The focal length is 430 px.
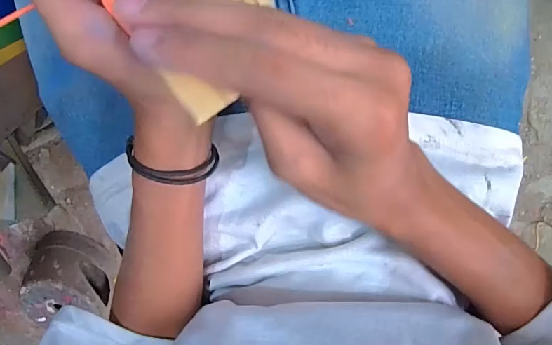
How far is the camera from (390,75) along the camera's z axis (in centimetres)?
14.5

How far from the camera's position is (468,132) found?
0.290 metres

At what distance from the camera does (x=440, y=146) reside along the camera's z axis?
291mm

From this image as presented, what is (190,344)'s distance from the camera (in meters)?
0.240

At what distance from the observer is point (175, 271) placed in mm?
248

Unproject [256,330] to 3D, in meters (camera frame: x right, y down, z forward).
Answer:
(-0.011, 0.089, 0.234)

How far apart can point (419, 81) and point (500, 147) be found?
8.8 centimetres

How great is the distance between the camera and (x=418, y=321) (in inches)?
9.55

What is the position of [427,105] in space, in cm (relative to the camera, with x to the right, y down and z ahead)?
(10.4, -4.7, 28.4)

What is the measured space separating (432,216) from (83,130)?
8.89 inches

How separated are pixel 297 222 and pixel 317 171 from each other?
0.383 feet

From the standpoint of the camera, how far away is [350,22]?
0.877 ft

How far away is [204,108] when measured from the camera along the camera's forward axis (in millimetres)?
134

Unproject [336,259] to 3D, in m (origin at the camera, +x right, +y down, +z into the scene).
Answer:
(0.040, 0.057, 0.278)

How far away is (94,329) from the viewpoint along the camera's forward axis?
0.254 m
